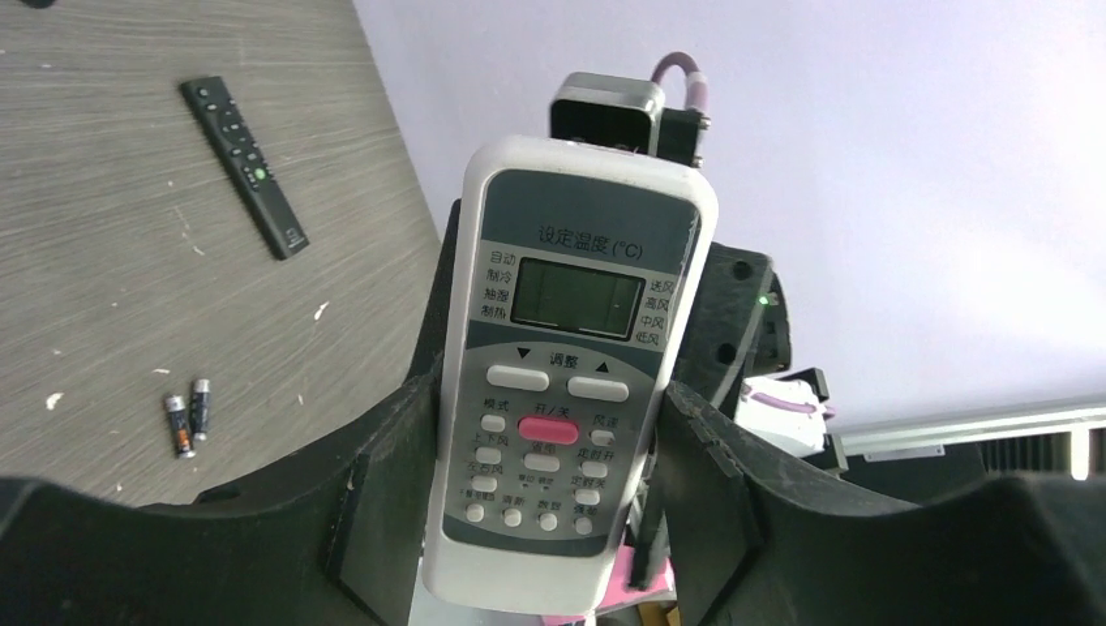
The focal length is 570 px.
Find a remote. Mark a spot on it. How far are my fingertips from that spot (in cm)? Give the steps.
Where the fingertips would meet: at (541, 384), depth ~ 14.9 cm
Remote: at (573, 300), depth ~ 11.8 cm
Ahead = object depth - fingertip depth = 11.8 - 14.9 = -3.1 cm
Right of the fingertips ~ 0.7 cm
Down from the fingertips ~ -2.1 cm
Total distance = sqrt(ahead**2 + right**2 + down**2) = sqrt((-3.1)**2 + 0.7**2 + (-2.1)**2) = 3.8 cm
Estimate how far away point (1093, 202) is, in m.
0.650
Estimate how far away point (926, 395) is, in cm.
77.8
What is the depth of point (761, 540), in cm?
6.7
